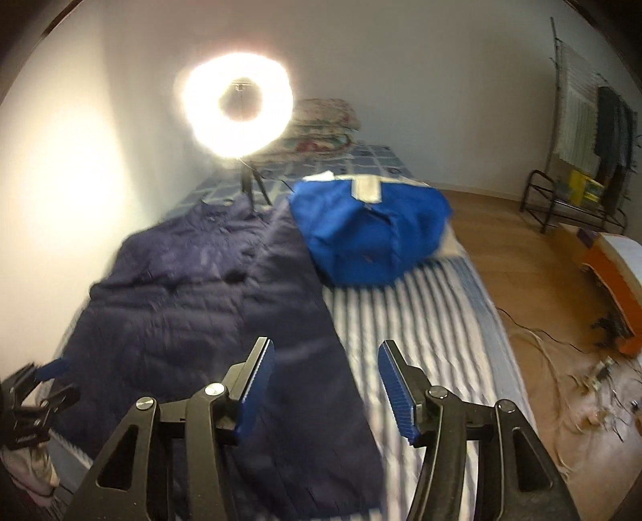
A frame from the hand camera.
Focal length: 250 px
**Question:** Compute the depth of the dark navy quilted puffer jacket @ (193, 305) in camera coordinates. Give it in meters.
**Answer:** About 0.394 meters from the camera.

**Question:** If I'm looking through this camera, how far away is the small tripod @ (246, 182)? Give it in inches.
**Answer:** I'd estimate 25.4 inches.

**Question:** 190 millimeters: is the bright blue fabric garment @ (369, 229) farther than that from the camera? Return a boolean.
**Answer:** True

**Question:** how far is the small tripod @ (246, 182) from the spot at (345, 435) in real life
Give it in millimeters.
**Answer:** I'd say 647 millimeters.

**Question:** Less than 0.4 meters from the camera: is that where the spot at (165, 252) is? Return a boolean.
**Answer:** False

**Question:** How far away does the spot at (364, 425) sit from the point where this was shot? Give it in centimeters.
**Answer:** It's roughly 24.6 centimeters from the lens.

